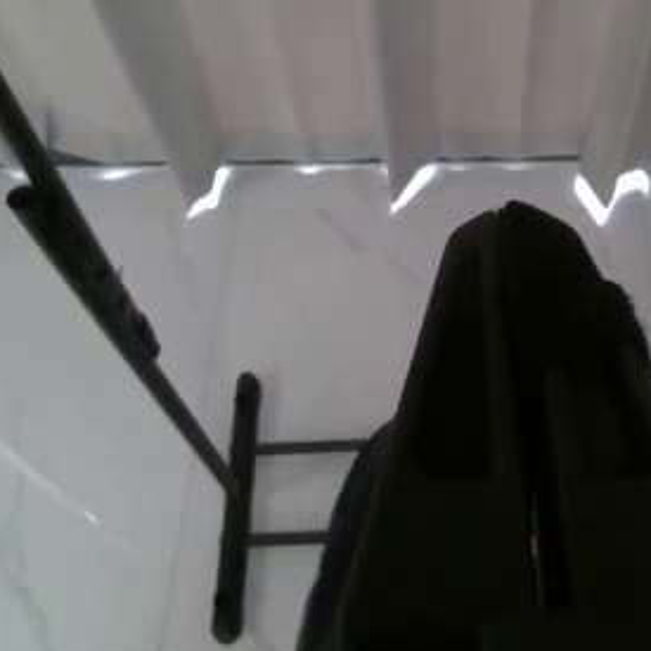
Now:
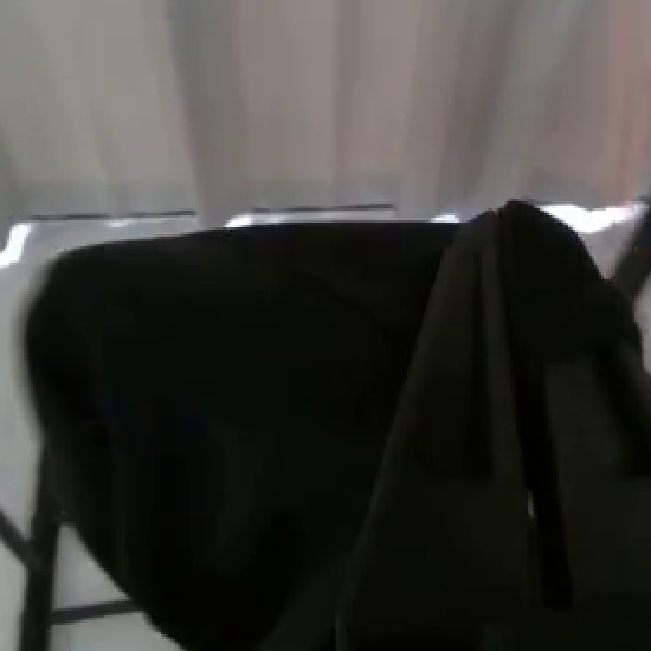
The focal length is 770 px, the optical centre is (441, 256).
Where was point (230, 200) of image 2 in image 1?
[417, 149]
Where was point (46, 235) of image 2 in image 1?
[243, 180]
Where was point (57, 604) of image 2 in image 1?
[254, 529]
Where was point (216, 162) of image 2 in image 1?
[406, 112]
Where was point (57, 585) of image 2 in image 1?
[254, 511]
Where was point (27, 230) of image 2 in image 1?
[227, 175]
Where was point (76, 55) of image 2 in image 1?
[279, 6]
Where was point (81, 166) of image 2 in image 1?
[278, 116]
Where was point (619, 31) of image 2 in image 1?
out of view
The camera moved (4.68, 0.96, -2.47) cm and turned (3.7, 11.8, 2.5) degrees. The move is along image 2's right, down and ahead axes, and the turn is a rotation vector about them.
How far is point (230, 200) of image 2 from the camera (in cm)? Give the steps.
In image 1: (417, 149)
Lens distortion: small
With the camera's turn undone = (417, 149) rotated by (-3.7, -11.8, -2.5) degrees = (252, 202)
Parallax in x = 252 - 230 = 22 px
Pixels from centre = 252 - 441 = -189 px
Depth = (focal length × move right - pixels from centre × move ahead) / parallax = (770 × 4.68 - (-189) × (-2.47)) / 22 = (3603.6 - 466.83) / 22 = 3136.77 / 22 = 142.6 cm
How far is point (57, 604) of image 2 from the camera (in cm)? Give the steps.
In image 1: (254, 529)
Lens distortion: small
With the camera's turn undone = (254, 529) rotated by (-3.7, -11.8, -2.5) degrees = (82, 622)
Parallax in x = 82 - 57 = 25 px
Pixels from centre = 82 - 441 = -359 px
Depth = (focal length × move right - pixels from centre × move ahead) / parallax = (770 × 4.68 - (-359) × (-2.47)) / 25 = (3603.6 - 886.73) / 25 = 2716.87 / 25 = 108.7 cm
